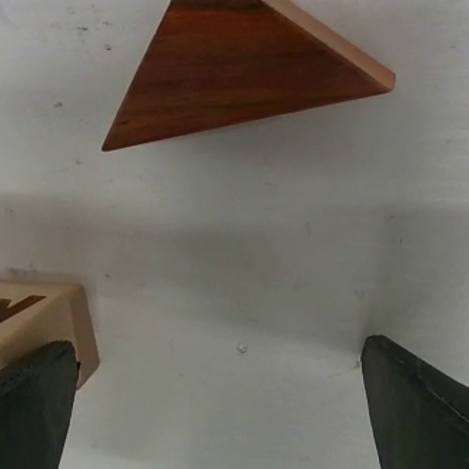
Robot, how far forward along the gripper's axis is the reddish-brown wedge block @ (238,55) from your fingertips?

1.4 cm

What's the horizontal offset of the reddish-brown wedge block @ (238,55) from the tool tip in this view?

0.5 cm to the right

